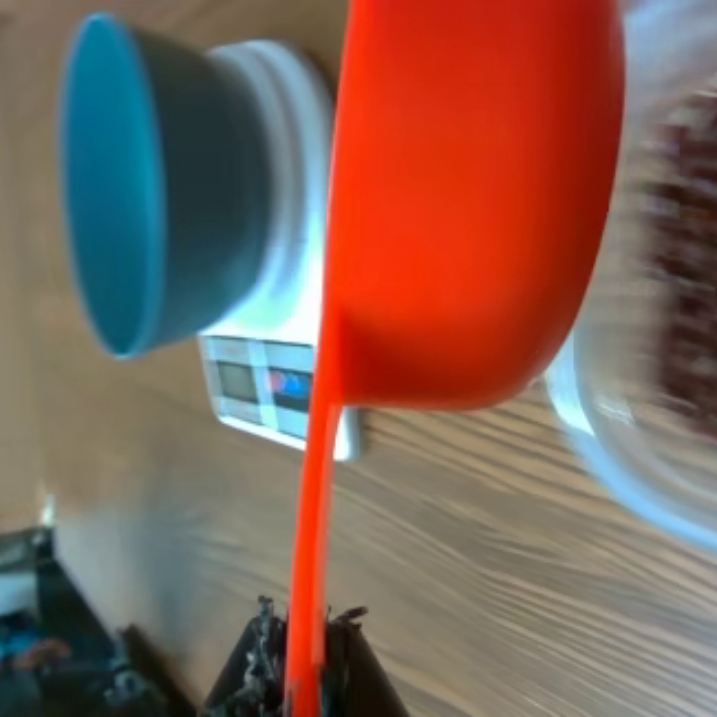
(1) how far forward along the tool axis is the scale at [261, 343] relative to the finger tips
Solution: About 32 cm
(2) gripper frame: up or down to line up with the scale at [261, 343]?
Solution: Down
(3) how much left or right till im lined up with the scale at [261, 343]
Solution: Left by 4 cm
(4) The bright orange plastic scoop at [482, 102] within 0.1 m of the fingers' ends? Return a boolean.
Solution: True
